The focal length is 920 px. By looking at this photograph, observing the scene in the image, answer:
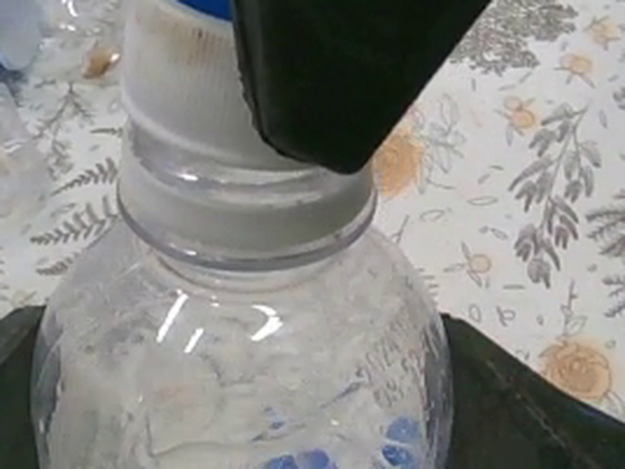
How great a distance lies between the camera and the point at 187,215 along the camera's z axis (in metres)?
0.100

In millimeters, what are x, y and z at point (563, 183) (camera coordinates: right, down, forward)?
(118, -24, 441)

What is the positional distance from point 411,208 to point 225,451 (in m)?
0.336

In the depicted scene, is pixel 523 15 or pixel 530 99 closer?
pixel 530 99

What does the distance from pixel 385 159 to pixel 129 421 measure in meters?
0.356

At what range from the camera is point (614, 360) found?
38.8cm

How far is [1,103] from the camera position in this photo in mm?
496

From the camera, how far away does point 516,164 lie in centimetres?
44.9

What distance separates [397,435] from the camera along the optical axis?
0.117 metres

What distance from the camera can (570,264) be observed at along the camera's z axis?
41.5cm

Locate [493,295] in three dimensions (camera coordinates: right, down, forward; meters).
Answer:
(0.079, 0.027, 0.409)

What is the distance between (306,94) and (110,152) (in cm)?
40.1

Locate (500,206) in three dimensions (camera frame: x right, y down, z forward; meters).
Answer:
(0.087, -0.013, 0.436)

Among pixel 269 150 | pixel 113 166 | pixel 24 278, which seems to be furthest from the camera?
pixel 113 166

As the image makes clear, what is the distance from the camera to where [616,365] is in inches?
15.22

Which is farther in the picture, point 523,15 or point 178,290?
point 523,15

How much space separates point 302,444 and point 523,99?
387mm

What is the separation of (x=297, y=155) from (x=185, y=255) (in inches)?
0.77

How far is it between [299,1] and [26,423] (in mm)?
77

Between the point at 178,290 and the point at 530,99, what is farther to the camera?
the point at 530,99

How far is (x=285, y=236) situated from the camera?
0.101 metres

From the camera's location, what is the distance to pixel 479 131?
0.462 metres

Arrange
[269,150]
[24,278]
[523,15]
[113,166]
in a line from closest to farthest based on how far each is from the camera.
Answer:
1. [269,150]
2. [24,278]
3. [113,166]
4. [523,15]
